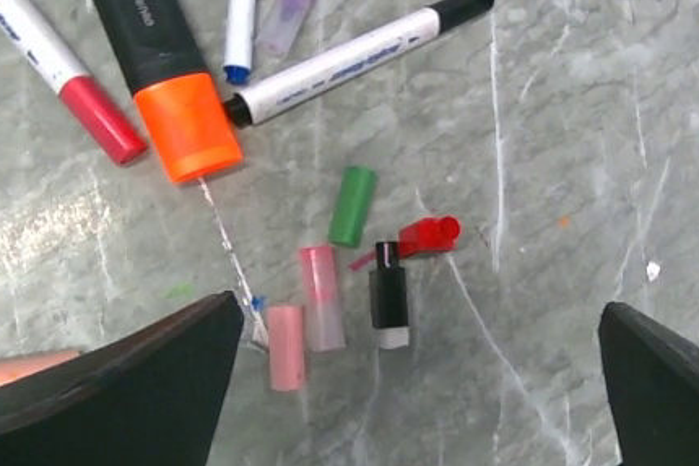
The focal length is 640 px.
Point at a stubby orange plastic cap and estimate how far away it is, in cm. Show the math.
Location: (187, 124)
Opposite edges: (169, 79), (207, 173)
Size in pixels = sqrt((207 - 169)**2 + (173 - 79)**2) = 101 px
True size ~ 3.4 cm
Distance from the camera = focal length * true size / size in pixels = 640 * 3.4 / 101 = 21.5 cm
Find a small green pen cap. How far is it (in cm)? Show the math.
Location: (360, 181)
Opposite edges: (342, 245), (362, 168)
Size in pixels = sqrt((362 - 342)**2 + (245 - 168)**2) = 80 px
True size ~ 3.0 cm
Distance from the camera = focal length * true size / size in pixels = 640 * 3.0 / 80 = 24.0 cm
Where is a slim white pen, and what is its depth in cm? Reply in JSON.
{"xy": [306, 80], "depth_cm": 24.0}
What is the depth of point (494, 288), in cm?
27.1
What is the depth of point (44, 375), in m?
0.095
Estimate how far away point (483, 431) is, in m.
0.264
